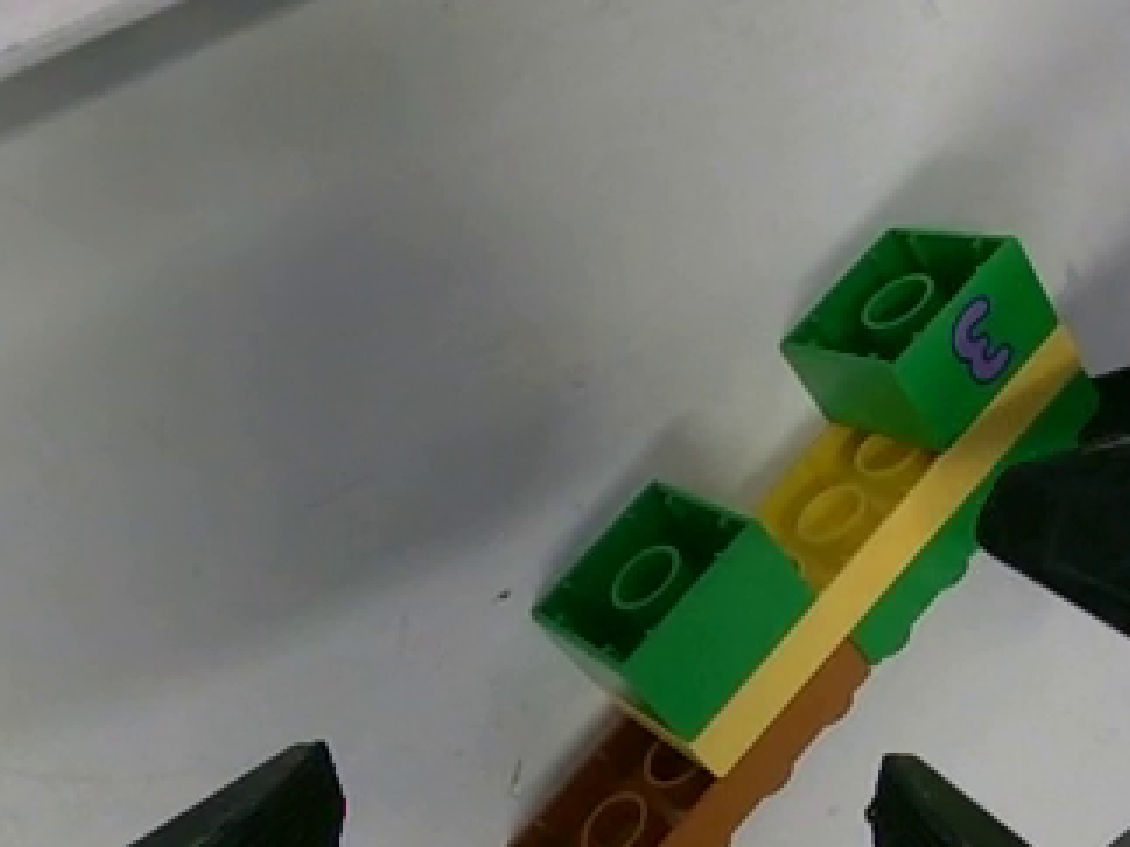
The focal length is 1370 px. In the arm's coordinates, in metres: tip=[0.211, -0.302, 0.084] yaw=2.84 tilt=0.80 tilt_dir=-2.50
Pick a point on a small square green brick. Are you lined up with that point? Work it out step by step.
Small square green brick: at (683, 593)
Where the gripper would land if lowered straight down: (366, 613)
Error right in the picture ≈ 0.041 m
Error up in the picture ≈ 0.004 m
Picture right, in the arm's axes = (cos(yaw), sin(yaw)) = (cos(2.84), sin(2.84)) = (-0.955, 0.297)
Picture up, in the arm's axes = (-sin(yaw), cos(yaw)) = (-0.297, -0.955)
Move = error right × picture right + error up × picture up = 0.041 × (-0.955, 0.297) + 0.004 × (-0.297, -0.955) = (-0.040, 0.008) m
Target = tip + move = (0.211, -0.302) + (-0.040, 0.008) = (0.171, -0.294) m
Distance to move = √((-0.040)² + 0.008²) = 0.041 m
Lined up (within 0.02 m)? 0.041 ≥ 0.02, so no
